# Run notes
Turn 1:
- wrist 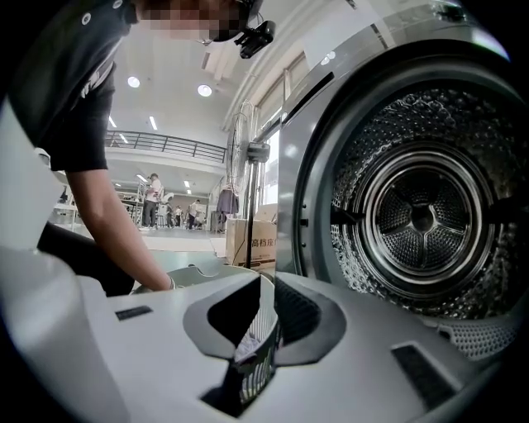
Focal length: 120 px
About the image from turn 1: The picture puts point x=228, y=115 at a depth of 379.1 centimeters.
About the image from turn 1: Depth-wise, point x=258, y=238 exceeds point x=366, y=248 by 67.8 centimeters.
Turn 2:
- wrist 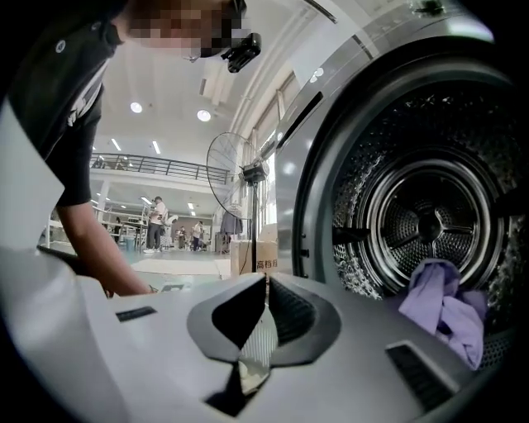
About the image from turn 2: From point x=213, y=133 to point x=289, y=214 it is 525.1 centimeters.
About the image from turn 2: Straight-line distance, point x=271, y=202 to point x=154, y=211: 306.7 centimeters.
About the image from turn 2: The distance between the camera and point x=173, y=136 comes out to 359.8 centimeters.
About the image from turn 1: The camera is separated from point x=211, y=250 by 157.3 centimeters.
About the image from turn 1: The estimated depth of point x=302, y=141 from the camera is 23.2 centimeters.
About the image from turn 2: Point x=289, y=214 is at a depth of 25.8 centimeters.
